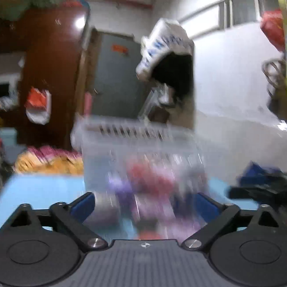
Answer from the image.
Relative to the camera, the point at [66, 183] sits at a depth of 1.0 ft.
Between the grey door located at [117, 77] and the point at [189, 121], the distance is 5.5 ft.
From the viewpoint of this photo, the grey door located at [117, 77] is 8.3 ft away.
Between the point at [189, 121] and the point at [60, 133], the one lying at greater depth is the point at [60, 133].
